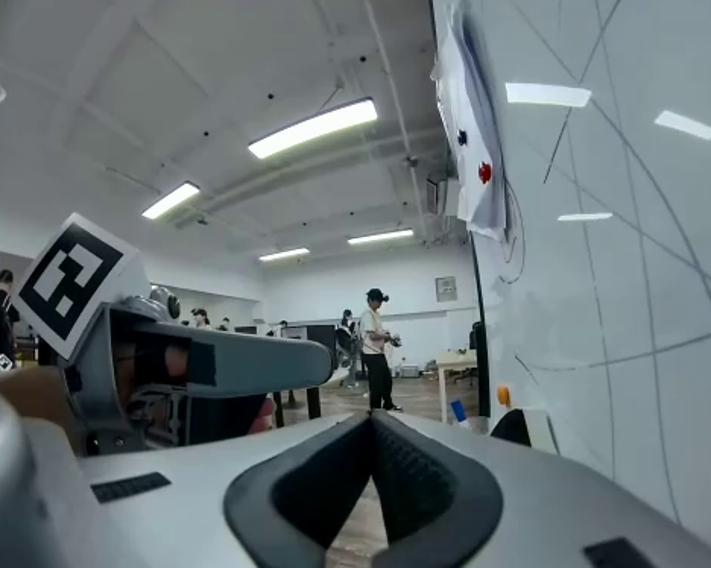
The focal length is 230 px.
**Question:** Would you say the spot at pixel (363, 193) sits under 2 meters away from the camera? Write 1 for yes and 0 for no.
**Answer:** 0

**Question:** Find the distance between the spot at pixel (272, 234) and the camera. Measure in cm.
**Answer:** 521.4

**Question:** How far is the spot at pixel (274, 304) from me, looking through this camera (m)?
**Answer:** 5.529

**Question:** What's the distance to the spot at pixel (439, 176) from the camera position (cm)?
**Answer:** 283.4

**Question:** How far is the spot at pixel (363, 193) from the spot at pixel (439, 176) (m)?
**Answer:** 1.390

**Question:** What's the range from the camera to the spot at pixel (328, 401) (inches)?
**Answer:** 141.1

